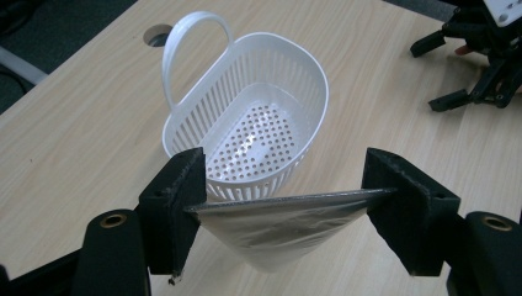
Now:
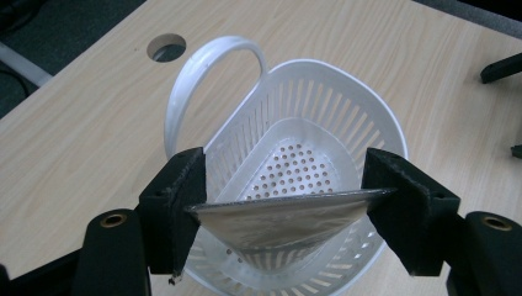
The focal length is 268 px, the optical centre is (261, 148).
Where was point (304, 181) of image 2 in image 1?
[270, 132]
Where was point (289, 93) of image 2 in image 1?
[254, 60]
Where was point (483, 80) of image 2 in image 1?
[413, 55]
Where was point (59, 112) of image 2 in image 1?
[73, 88]
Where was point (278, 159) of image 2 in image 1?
[250, 117]
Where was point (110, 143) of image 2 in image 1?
[116, 110]
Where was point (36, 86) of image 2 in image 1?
[33, 85]
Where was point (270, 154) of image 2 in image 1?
[243, 113]
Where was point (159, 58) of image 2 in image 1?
[154, 44]
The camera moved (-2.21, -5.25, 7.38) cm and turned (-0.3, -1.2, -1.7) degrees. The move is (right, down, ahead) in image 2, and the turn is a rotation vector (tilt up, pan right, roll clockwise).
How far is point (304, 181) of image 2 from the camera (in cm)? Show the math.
Same point in image 1: (270, 132)
Lens distortion: small
With the camera's turn undone = (270, 132) rotated by (0.3, 1.2, 1.7) degrees = (276, 131)
Shift in y = 131 − 181 = -50 px
Pixels from centre = 131 − 148 = -17 px
Depth = (focal length × move down − pixels from centre × move ahead) ÷ shift = (268 × (-5.25) − (-17) × 7.38) ÷ (-50) = (-1407 − (-125.46)) ÷ (-50) = -1281.54 ÷ (-50) = 25.6 cm
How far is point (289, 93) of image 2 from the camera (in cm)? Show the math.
Same point in image 1: (254, 60)
Lens distortion: small
With the camera's turn undone = (254, 60) rotated by (0.3, 1.2, 1.7) degrees = (262, 58)
Shift in y = 58 − 93 = -35 px
Pixels from centre = 58 − 148 = -90 px
Depth = (focal length × move down − pixels from centre × move ahead) ÷ shift = (268 × (-5.25) − (-90) × 7.38) ÷ (-35) = (-1407 − (-664.2)) ÷ (-35) = -742.8 ÷ (-35) = 21.2 cm
